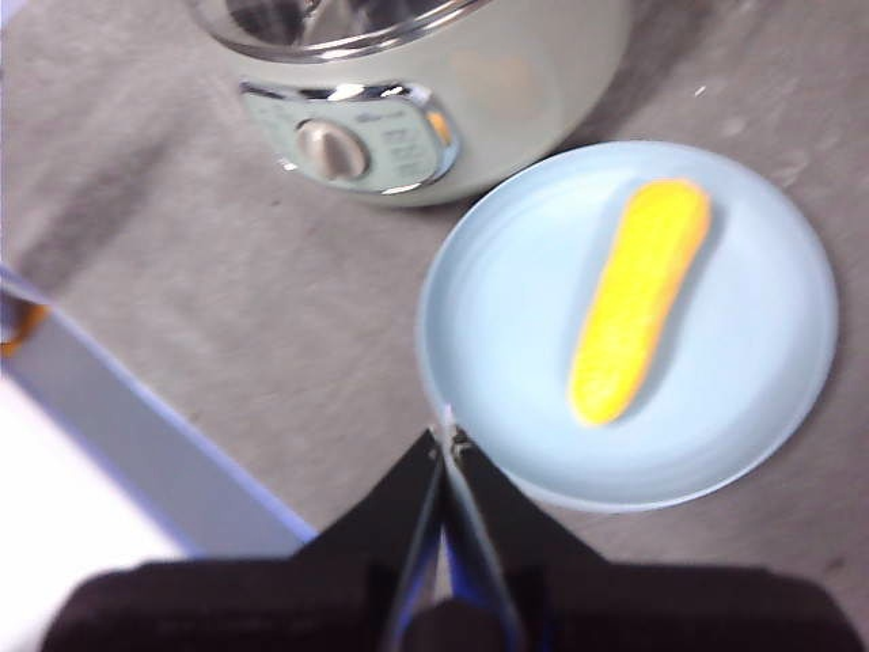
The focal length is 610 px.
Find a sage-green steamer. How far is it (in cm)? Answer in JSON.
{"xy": [409, 82], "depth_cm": 29.1}
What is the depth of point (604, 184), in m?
0.356
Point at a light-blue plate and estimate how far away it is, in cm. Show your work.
Location: (516, 300)
Opposite edges: (487, 197), (775, 449)
Apparent size = √((775 - 487)² + (449 - 197)²) = 383 px
Actual size ≈ 19.8 cm
Distance from the camera = focal length × actual size / apparent size = 610 × 19.8 / 383 = 31.5 cm
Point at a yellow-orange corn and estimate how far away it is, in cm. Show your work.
Location: (638, 300)
Opposite edges: (578, 421), (684, 180)
Apparent size = √((684 - 578)² + (421 - 180)²) = 263 px
Actual size ≈ 13.4 cm
Distance from the camera = focal length × actual size / apparent size = 610 × 13.4 / 263 = 31.1 cm
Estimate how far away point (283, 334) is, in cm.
38.9
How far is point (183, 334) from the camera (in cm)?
41.0
